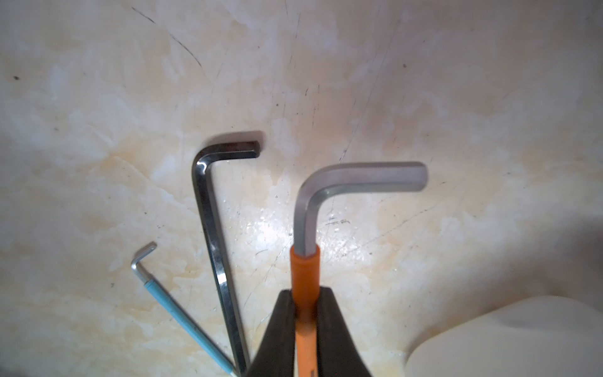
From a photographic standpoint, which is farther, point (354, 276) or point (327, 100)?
point (354, 276)

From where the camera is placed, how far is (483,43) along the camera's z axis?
0.373ft

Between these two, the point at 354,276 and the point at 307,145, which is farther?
the point at 354,276

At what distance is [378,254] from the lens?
153mm

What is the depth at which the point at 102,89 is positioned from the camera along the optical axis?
0.135 metres

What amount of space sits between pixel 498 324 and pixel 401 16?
194mm

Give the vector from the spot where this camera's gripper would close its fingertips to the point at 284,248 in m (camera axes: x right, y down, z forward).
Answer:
(-0.013, -0.008, 0.062)

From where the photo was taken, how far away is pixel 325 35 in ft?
0.389

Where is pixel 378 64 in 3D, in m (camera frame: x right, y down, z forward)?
(0.044, -0.065, 0.120)

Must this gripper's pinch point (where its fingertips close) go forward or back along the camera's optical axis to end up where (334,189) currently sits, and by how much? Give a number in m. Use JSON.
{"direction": "back", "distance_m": 0.026}

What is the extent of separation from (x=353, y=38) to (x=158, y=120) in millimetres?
130

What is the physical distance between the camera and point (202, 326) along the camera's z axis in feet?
0.606

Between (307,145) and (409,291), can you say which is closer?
(307,145)

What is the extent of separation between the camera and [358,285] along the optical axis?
0.529 ft

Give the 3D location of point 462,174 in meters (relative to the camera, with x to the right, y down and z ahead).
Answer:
(0.102, -0.007, 0.133)

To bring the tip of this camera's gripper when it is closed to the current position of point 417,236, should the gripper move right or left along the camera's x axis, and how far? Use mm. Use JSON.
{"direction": "right", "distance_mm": 80}

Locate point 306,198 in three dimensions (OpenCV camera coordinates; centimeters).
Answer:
(0.2, 0.4, 7.1)

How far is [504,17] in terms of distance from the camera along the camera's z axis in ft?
0.361

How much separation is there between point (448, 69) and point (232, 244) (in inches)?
6.84

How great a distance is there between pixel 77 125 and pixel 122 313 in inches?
5.94

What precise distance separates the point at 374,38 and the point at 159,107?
0.137 m

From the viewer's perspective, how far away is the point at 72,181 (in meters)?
0.155

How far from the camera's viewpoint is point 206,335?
0.615ft

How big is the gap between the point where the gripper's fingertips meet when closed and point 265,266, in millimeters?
73

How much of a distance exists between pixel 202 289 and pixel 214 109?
13.3 cm
